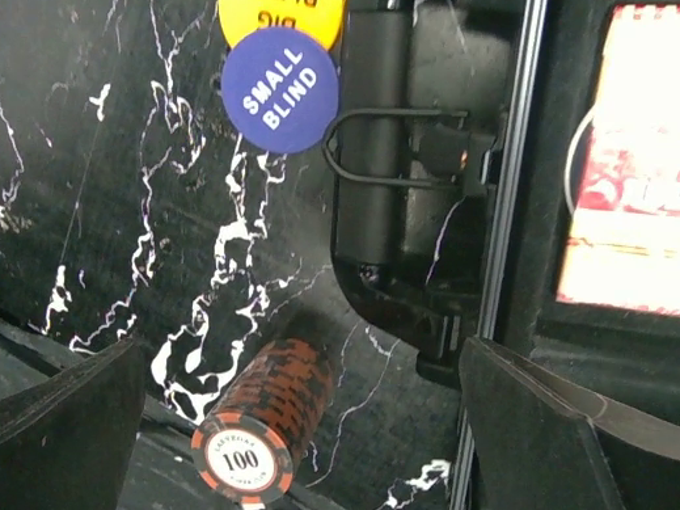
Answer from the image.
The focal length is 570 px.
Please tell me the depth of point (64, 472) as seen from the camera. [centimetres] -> Approximately 9.5 centimetres
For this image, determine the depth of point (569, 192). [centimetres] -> Approximately 17.8 centimetres
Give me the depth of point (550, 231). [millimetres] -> Approximately 179 millimetres
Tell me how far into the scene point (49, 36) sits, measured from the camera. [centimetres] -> Approximately 24.1 centimetres
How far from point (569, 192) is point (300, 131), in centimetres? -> Approximately 10.1 centimetres
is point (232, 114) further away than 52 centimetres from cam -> No
